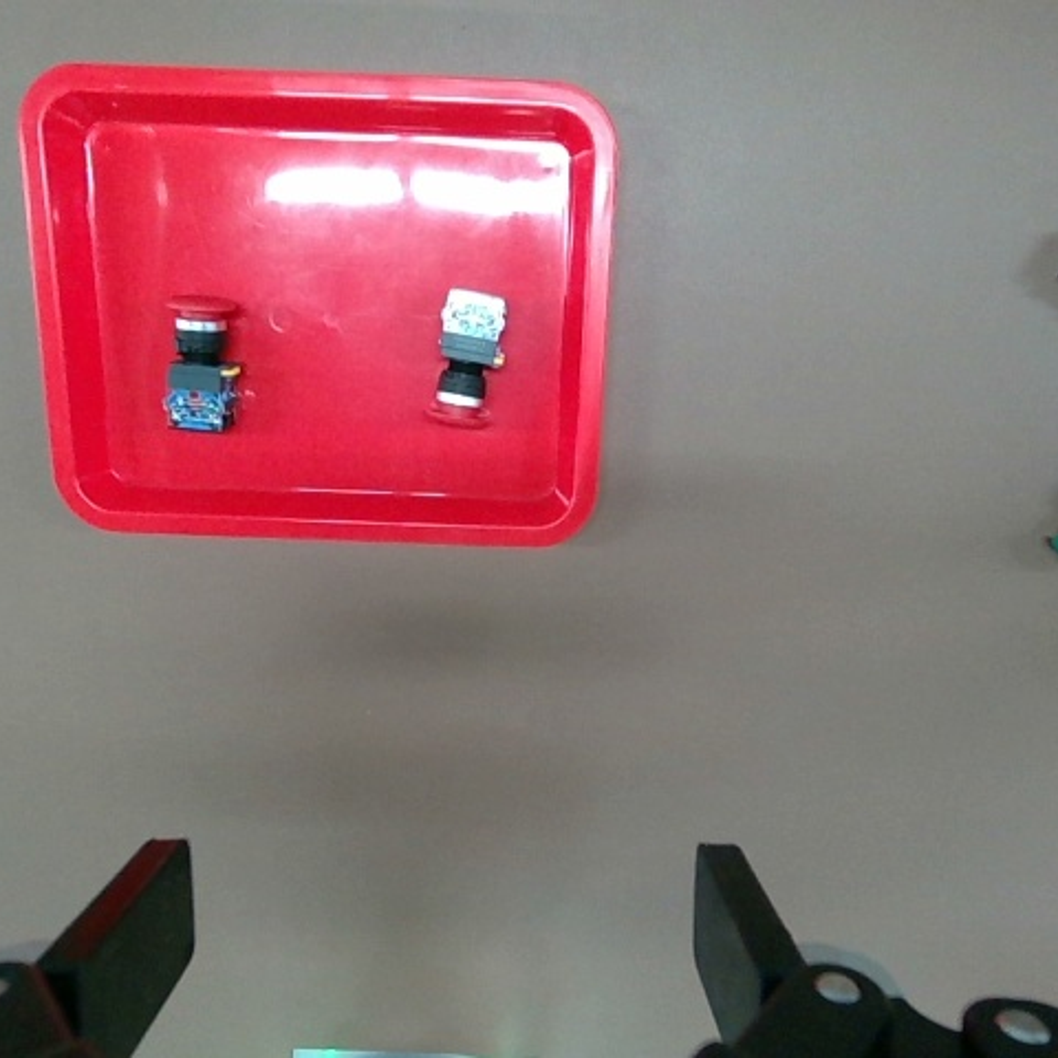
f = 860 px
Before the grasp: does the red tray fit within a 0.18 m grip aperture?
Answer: no
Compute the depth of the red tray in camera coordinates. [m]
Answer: 0.544 m
